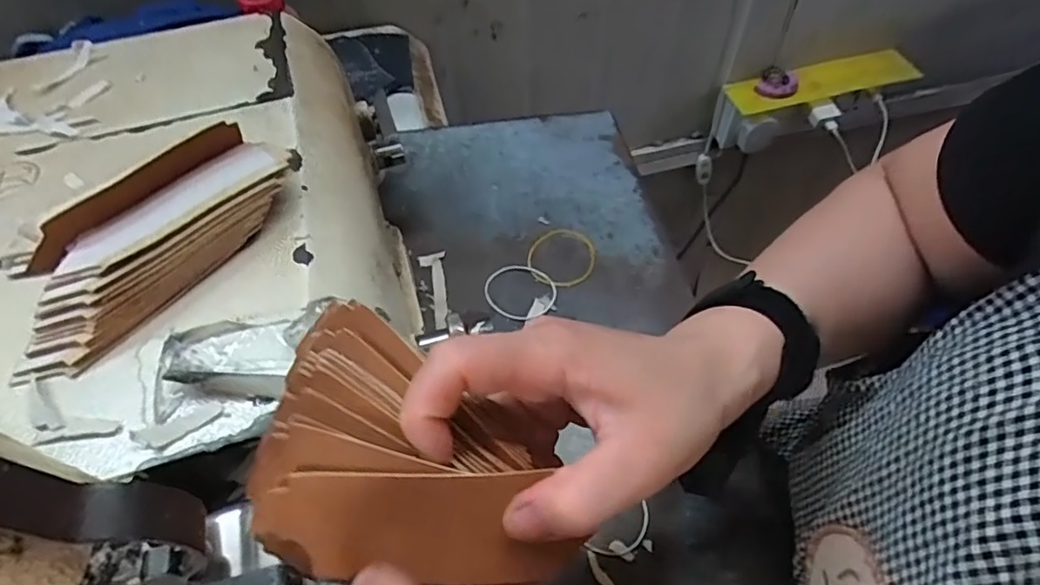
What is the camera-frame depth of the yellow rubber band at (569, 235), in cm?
45.7
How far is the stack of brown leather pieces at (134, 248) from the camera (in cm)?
27.0
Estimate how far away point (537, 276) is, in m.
0.438
